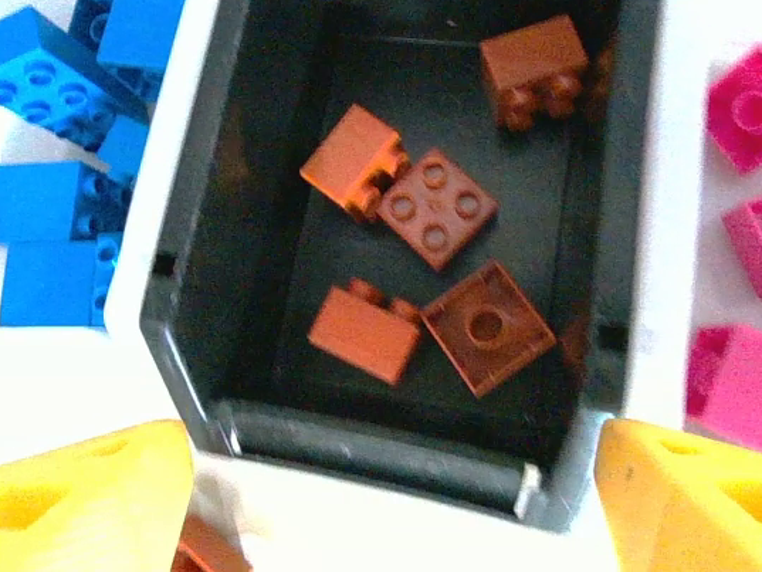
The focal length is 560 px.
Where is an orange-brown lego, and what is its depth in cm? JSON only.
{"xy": [490, 330], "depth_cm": 18.3}
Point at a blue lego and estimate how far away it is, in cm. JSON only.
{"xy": [41, 202], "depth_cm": 21.0}
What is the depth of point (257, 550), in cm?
20.4
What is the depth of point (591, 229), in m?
0.140
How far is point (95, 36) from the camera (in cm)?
23.5
